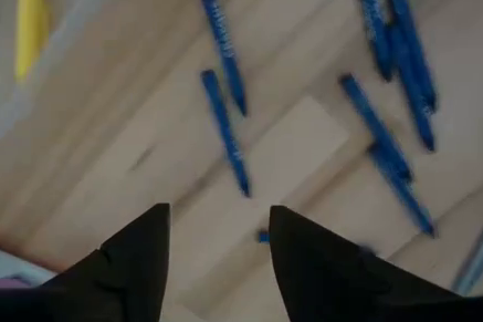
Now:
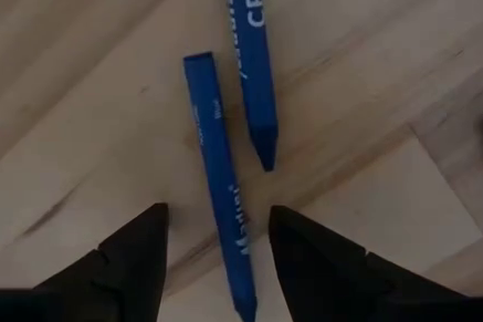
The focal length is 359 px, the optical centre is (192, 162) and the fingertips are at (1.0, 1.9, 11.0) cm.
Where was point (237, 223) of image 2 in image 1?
[232, 144]
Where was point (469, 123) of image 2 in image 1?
[332, 82]
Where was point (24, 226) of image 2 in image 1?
[132, 166]
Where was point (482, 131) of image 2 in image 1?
[338, 84]
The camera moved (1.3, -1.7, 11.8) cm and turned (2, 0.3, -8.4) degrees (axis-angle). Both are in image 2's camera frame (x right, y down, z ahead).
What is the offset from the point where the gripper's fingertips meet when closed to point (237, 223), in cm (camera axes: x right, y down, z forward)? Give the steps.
Match in image 1: (232, 144)
Lens distortion: small
Without the rotation = (232, 144) rotated by (-2, -0.3, 8.4) degrees = (231, 162)
Parallax in y = 162 - 223 = -61 px
Pixels from centre = 162 - 162 = 0 px
Depth = (focal length × move down - pixels from centre × move ahead) / parallax = (359 × (-1.7) - 0 × 11.8) / (-61) = (-610.3 - 0) / (-61) = -610.3 / (-61) = 10.0 cm
Right of the camera = (x - centre x) × depth / focal length = (237 - 192) × 10.0 / 359 = 1.3 cm
Down from the camera = (y - centre y) × depth / focal length = (223 - 162) × 10.0 / 359 = 1.7 cm
Offset = (right, down, depth) - fingertips = (1.3, 1.7, 10.0) - (1.0, 1.9, 11.0) = (0.3, -0.2, -1.0) cm
Between the fingers? yes
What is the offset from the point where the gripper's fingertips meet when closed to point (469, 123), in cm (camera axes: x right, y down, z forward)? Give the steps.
Match in image 1: (332, 82)
Lens distortion: small
Without the rotation = (332, 82) rotated by (-2, -0.3, 8.4) degrees = (338, 116)
Parallax in x = 338 - 469 = -131 px
Pixels from centre = 338 - 192 = 146 px
Depth = (focal length × move right - pixels from centre × move ahead) / parallax = (359 × 1.3 - 146 × 11.8) / (-131) = (466.7 - 1722.8) / (-131) = -1256.1 / (-131) = 9.6 cm
Right of the camera ≈ 7.5 cm
Down from the camera ≈ -1.1 cm
Offset = (right, down, depth) - fingertips = (7.5, -1.1, 9.6) - (1.0, 1.9, 11.0) = (6.5, -3.0, -1.4) cm
Between the fingers? no
